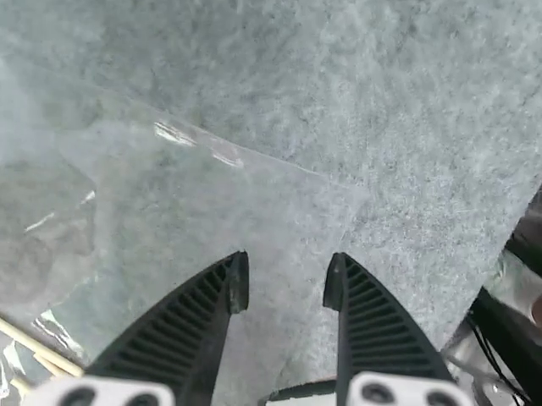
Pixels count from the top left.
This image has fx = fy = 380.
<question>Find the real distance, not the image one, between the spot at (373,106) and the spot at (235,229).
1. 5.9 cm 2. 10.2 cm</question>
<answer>2</answer>
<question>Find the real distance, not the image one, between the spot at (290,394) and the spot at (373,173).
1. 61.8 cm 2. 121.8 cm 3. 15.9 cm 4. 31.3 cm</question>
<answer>3</answer>
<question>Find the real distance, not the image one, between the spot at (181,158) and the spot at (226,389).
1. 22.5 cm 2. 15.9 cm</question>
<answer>2</answer>
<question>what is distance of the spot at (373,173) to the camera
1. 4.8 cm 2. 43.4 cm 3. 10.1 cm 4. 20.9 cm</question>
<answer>4</answer>
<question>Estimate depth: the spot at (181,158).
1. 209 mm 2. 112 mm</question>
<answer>1</answer>
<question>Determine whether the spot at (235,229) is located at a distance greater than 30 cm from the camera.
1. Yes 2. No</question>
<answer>2</answer>
